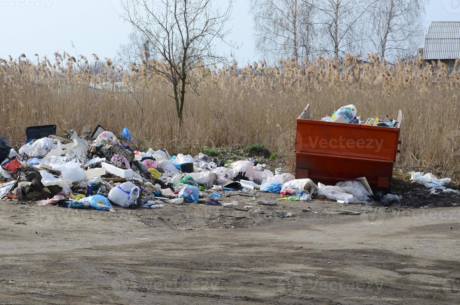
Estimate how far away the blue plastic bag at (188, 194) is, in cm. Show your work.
Opposite edges: (178, 193), (199, 193)
Real size: about 34.6 cm
Apparent size = 199 - 178 = 21 px
Focal length: about 450 px
Depth = focal length * real size / apparent size = 450 * 34.6 / 21 = 741.4 cm
